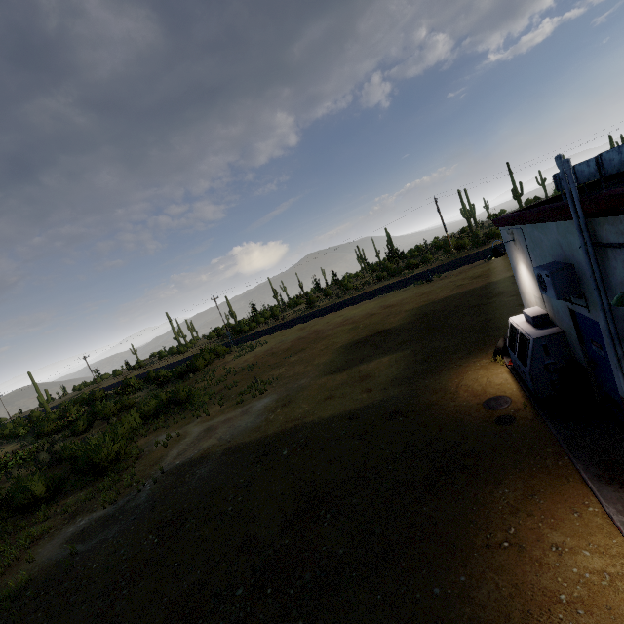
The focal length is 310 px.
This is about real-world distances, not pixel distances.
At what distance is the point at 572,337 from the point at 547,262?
1690 millimetres

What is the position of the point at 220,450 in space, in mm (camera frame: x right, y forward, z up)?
(-3744, 12812, -5706)

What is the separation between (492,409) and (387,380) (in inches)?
197

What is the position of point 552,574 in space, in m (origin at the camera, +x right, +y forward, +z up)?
(3.15, 4.09, -3.44)

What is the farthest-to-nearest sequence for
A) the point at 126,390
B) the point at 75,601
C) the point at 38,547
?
1. the point at 126,390
2. the point at 38,547
3. the point at 75,601

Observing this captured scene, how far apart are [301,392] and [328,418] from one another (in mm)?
3939

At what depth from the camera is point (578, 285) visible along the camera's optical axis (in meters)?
5.37

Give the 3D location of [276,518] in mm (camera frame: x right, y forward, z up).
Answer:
(-855, 7500, -4957)

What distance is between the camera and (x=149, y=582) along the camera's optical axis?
719 centimetres

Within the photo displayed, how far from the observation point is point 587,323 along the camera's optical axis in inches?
231

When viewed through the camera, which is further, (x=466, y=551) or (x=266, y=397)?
(x=266, y=397)

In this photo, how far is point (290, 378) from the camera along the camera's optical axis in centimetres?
1872

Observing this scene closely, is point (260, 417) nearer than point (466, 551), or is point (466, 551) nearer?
point (466, 551)

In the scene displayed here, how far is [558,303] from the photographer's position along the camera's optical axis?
6.80 metres

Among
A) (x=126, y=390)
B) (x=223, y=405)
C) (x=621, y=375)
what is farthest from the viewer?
(x=126, y=390)

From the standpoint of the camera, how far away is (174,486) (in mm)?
11508

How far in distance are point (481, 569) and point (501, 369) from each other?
6.45 meters

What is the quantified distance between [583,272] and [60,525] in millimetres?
18601

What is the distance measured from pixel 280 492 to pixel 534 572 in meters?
5.87

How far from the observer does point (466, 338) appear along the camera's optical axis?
44.1 ft

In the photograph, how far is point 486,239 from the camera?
142 ft

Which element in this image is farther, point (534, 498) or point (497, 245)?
point (497, 245)

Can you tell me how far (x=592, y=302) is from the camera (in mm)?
5246
